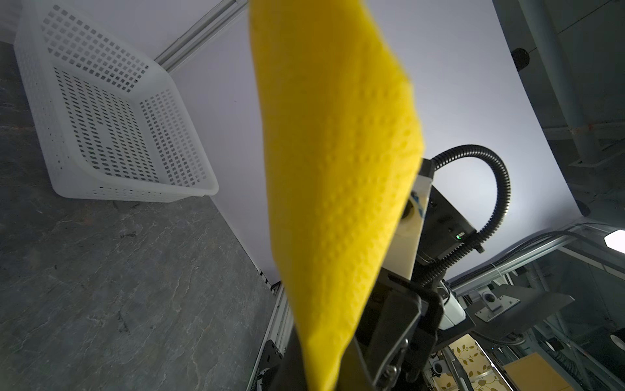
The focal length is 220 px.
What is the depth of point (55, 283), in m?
0.273
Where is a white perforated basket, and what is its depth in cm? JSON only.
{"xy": [122, 148], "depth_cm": 45.2}
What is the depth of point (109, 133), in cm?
44.5
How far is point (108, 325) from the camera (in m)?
0.297
